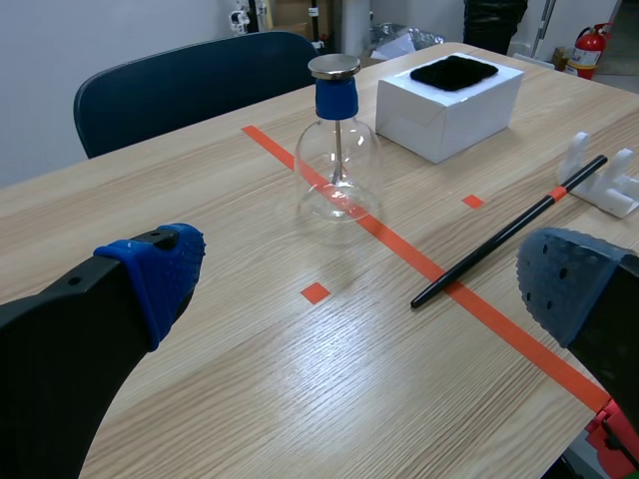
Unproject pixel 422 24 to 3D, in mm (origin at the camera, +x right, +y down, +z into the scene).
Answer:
(562, -1253, 2191)

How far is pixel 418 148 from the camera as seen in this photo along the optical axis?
50.3cm

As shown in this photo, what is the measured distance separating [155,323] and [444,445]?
8.97 inches

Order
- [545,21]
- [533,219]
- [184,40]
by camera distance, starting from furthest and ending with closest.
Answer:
1. [545,21]
2. [184,40]
3. [533,219]

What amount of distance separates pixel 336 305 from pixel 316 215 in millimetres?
119

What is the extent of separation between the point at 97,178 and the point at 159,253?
1.586 ft

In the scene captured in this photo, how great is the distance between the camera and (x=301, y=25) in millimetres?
1822

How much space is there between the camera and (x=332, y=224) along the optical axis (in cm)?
41.8

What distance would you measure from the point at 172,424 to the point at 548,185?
0.455m

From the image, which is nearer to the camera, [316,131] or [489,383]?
[489,383]

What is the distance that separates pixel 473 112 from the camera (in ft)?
1.560

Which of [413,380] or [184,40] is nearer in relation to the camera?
[413,380]

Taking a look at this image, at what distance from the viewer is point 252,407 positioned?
27.7 centimetres

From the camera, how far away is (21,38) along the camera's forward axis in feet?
3.623

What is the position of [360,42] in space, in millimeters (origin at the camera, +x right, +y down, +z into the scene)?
(210, -1133, 2161)

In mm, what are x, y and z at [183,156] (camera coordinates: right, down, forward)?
(-189, -123, 529)

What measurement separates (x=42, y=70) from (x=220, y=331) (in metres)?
1.281

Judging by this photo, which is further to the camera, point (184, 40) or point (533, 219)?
point (184, 40)

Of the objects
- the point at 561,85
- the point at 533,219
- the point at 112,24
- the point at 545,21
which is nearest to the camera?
the point at 533,219

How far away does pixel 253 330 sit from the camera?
32.4 cm

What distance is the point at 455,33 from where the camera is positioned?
2.170m

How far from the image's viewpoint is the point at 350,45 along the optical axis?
2133 millimetres

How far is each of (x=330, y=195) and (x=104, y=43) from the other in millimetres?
1246
